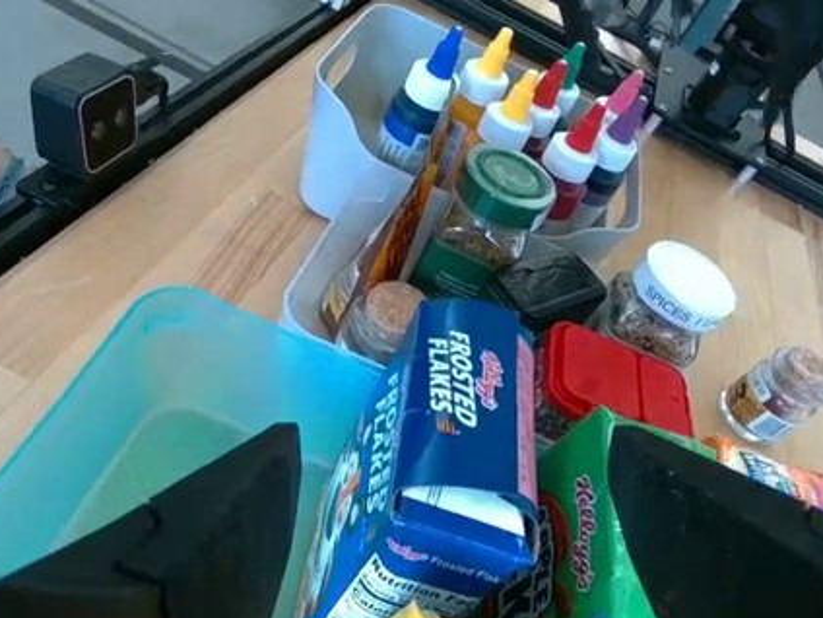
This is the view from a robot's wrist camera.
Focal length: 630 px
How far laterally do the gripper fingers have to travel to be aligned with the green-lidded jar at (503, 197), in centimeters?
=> 3.1 centimeters right
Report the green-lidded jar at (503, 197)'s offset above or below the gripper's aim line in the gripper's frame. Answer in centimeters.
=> 2.0 centimeters up
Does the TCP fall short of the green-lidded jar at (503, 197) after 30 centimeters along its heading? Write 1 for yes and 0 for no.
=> 0
